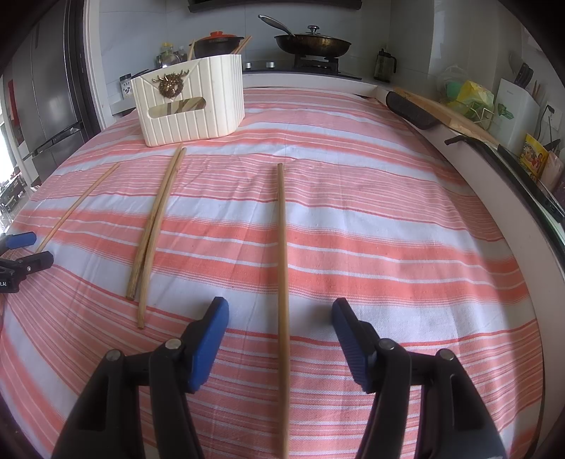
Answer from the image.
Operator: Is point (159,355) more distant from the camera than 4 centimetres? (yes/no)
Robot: yes
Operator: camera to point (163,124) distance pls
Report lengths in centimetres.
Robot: approx. 25.6 centimetres
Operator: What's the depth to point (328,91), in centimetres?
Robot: approx. 52.9 centimetres
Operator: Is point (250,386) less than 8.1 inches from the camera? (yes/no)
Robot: yes
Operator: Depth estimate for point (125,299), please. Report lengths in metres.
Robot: approx. 0.120 metres
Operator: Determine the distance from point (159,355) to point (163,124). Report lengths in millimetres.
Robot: approx. 320 millimetres
